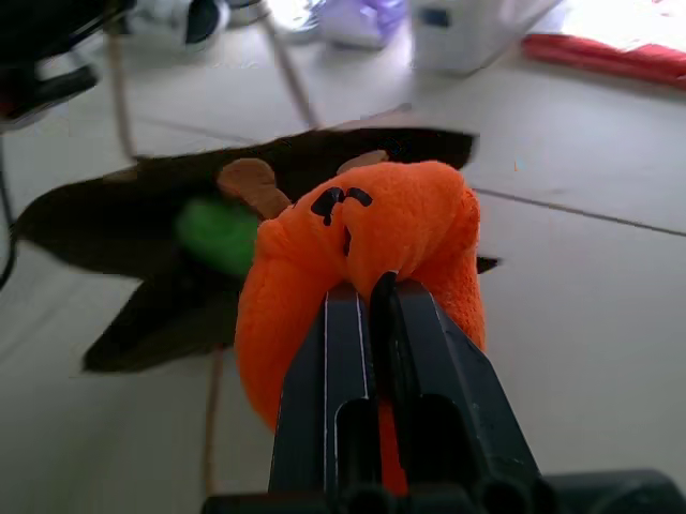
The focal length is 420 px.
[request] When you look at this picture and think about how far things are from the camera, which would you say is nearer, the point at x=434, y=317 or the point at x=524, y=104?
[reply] the point at x=434, y=317
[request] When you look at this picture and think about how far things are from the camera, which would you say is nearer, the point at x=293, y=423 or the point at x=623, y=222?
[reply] the point at x=293, y=423
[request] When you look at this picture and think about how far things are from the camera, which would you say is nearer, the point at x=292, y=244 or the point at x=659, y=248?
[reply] the point at x=292, y=244
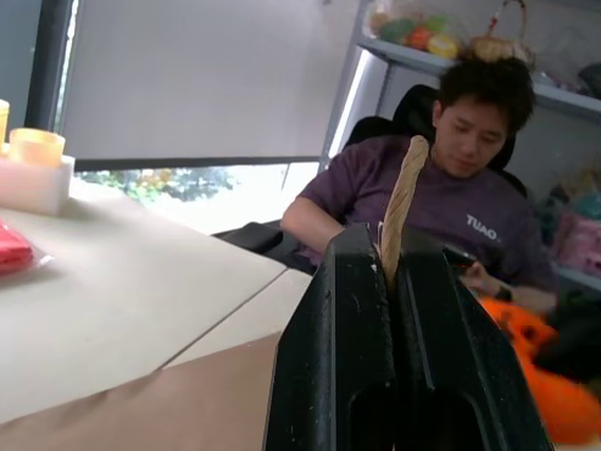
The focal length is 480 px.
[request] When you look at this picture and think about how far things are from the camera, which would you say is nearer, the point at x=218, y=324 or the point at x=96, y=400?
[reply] the point at x=96, y=400
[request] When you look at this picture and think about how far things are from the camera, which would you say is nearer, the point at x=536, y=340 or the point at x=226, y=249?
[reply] the point at x=536, y=340
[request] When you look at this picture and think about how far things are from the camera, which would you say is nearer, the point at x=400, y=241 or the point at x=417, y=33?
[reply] the point at x=400, y=241
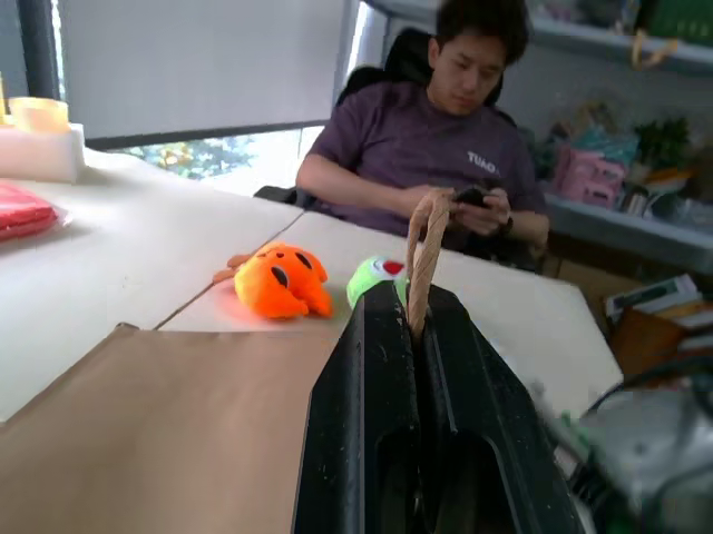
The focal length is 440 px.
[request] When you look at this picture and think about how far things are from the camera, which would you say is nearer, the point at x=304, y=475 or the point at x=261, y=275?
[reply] the point at x=304, y=475
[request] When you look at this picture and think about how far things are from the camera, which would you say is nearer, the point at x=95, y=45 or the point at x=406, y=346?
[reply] the point at x=406, y=346
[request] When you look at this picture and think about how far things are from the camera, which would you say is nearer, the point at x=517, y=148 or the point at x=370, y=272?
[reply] the point at x=370, y=272
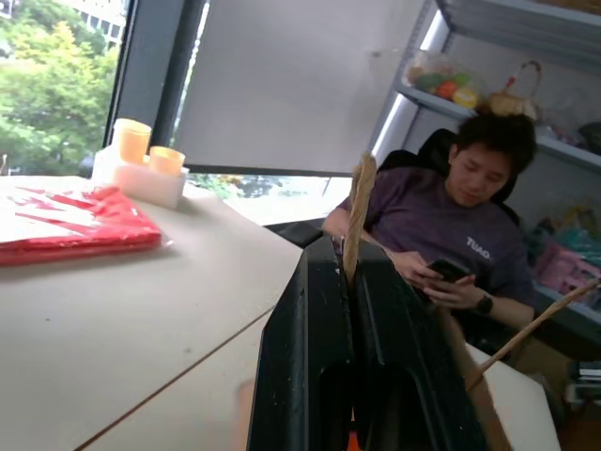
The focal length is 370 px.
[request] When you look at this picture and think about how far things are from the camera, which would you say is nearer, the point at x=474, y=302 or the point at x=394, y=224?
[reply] the point at x=474, y=302
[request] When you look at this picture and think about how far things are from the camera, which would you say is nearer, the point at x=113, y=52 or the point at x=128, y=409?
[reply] the point at x=128, y=409
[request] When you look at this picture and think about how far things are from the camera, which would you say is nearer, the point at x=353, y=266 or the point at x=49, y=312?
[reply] the point at x=353, y=266
